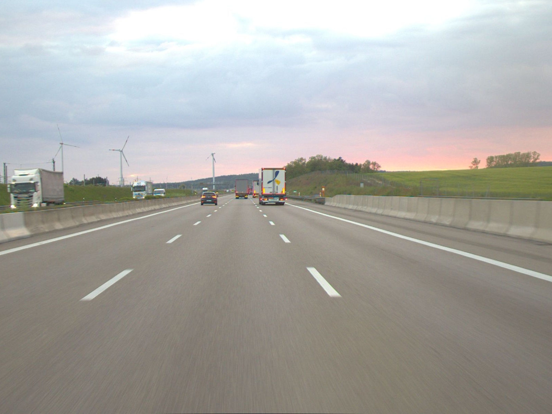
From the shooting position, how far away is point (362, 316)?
47.9 ft

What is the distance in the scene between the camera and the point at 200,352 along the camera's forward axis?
1135 cm

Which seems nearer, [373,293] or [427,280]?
[373,293]

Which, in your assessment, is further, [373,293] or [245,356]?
[373,293]

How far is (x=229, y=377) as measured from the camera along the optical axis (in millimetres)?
9824

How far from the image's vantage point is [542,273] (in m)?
21.7

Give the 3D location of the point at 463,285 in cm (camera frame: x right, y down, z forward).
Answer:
(303, 126, 1921)

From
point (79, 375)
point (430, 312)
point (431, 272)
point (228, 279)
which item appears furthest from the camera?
point (431, 272)

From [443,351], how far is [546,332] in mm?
2002

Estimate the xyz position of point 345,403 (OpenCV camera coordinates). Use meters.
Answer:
(0.51, 1.44, 8.72)

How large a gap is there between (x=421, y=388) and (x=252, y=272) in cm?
1313

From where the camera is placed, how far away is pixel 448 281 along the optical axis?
2017 centimetres

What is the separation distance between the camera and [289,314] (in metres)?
14.8

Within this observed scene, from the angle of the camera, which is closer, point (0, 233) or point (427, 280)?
point (427, 280)

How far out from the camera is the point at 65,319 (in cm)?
1422

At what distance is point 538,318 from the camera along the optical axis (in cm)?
1437

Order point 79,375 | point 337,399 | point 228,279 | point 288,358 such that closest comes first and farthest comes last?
point 337,399
point 79,375
point 288,358
point 228,279

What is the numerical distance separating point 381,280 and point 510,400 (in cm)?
1171

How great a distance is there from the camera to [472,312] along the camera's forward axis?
15035mm

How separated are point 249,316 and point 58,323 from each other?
2.36m

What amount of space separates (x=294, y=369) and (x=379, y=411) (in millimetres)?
2128

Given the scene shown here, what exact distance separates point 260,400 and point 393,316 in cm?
607

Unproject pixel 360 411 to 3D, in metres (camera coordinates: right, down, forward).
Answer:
(0.59, 1.42, 8.30)
